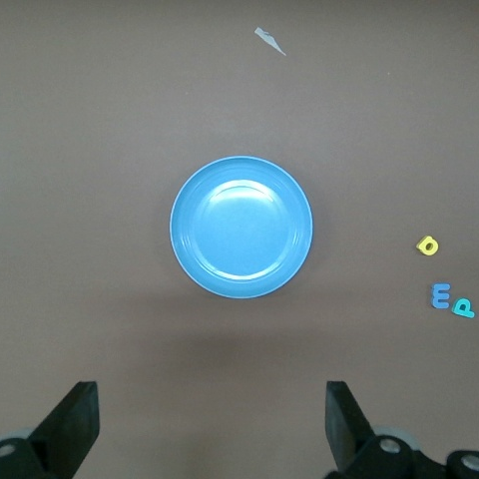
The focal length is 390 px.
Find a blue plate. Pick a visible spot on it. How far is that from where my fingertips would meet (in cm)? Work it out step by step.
Where the fingertips would meet: pixel (213, 390), depth: about 16.4 cm
Blue plate: pixel (241, 215), depth: about 55.4 cm
Ahead = object depth - fingertip depth = 55.4 - 16.4 = 39.0 cm
Right of the fingertips: about 1.7 cm
Down from the fingertips: about -10.3 cm
Distance = sqrt(ahead^2 + right^2 + down^2) = sqrt(39.0^2 + 1.7^2 + (-10.3)^2) = 40.4 cm
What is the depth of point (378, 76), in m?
0.54
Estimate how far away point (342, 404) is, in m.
0.13
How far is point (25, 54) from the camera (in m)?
0.54
